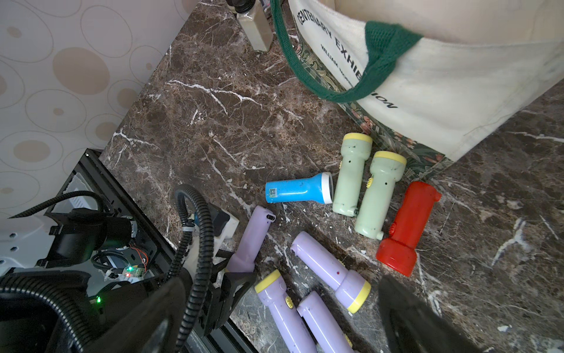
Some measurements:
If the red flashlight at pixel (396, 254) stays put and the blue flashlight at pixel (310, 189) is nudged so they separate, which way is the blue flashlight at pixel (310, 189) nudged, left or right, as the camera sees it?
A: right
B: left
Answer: B: left
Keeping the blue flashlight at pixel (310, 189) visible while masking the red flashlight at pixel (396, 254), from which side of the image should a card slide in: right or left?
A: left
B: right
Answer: B: right
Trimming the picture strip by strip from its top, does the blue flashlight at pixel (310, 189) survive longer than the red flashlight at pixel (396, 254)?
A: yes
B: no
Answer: B: no
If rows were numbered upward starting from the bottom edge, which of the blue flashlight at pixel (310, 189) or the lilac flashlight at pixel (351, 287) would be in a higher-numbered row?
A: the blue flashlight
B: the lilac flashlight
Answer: A: the blue flashlight
